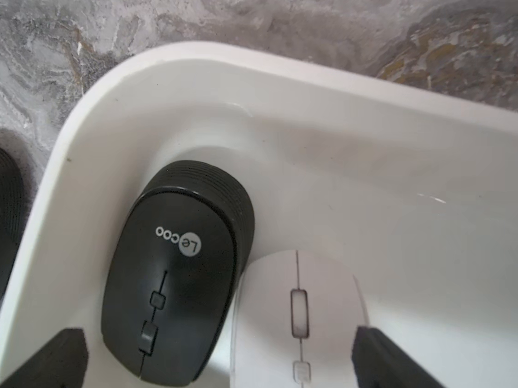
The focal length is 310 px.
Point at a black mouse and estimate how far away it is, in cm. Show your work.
Position in the image: (180, 259)
Edge pixels: (135, 374), (215, 167)
Size in pixels = sqrt((215 - 135)^2 + (374 - 167)^2) = 222 px
True size ≈ 9.5 cm
Distance = focal length * true size / size in pixels = 310 * 9.5 / 222 = 13.3 cm
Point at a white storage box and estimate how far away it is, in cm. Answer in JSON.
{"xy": [502, 223], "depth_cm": 14.0}
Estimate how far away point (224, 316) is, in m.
0.130
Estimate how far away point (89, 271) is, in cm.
13.8
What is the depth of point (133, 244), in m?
0.135
